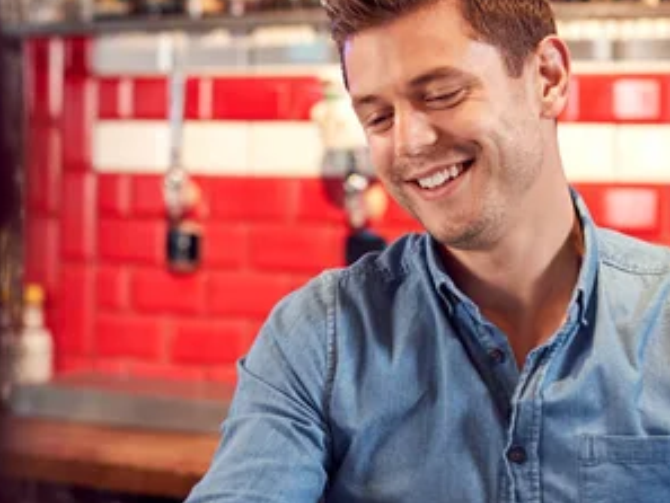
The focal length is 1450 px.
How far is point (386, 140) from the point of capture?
1699 millimetres

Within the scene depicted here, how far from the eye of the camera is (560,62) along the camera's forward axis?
5.89ft

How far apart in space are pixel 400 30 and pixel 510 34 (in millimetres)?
149

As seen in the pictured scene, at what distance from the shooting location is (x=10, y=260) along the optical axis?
4059 mm

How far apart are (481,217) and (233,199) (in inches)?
85.7

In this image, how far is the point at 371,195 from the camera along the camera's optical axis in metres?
3.54

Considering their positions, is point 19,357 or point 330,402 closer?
point 330,402

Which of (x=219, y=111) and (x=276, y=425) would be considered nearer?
(x=276, y=425)

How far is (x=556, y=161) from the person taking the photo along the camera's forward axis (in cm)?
178

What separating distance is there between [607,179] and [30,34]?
1.61m

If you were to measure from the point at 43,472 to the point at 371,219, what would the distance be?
1.02m

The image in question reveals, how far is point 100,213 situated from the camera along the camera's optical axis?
13.1ft

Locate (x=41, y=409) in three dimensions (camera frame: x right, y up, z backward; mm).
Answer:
(-747, -402, -3702)

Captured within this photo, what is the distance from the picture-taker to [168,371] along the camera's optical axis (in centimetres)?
391

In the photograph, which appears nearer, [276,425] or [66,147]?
[276,425]

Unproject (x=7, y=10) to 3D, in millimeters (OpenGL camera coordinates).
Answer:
(-880, 649, -3923)

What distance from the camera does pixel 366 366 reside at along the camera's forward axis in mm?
1693

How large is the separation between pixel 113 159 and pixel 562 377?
2.52 meters

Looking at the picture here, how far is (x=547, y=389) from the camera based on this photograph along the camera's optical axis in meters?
1.62

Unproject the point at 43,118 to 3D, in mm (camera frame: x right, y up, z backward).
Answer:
(-814, 372, -4073)

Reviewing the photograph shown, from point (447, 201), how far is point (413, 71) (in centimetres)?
15
